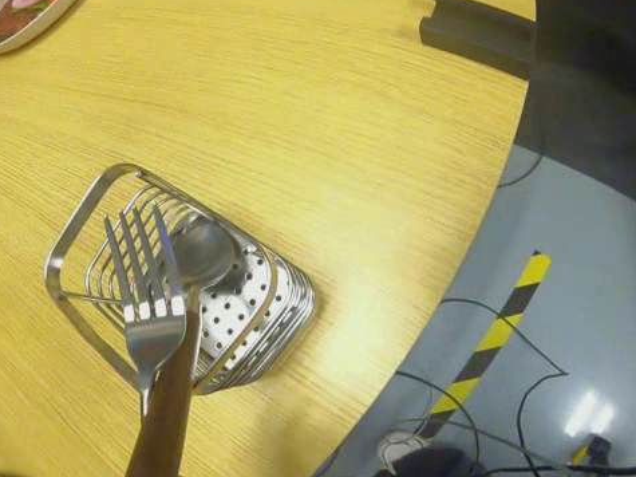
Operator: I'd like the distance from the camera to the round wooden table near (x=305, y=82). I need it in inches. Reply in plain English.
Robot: The camera sees the round wooden table near (x=305, y=82) at a depth of 11.5 in.
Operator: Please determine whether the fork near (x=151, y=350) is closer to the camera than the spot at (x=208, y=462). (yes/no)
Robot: yes
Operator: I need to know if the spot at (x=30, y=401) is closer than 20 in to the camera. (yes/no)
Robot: yes
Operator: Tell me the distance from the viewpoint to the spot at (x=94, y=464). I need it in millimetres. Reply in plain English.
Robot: The range from the camera to the spot at (x=94, y=464) is 240 mm.
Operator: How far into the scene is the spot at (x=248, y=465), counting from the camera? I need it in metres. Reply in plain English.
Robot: Along the camera's viewing axis, the spot at (x=248, y=465) is 0.218 m out.
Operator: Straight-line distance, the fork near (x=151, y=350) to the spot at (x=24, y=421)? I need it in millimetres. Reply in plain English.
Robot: The 3D distance between the fork near (x=151, y=350) and the spot at (x=24, y=421) comes to 251 mm.
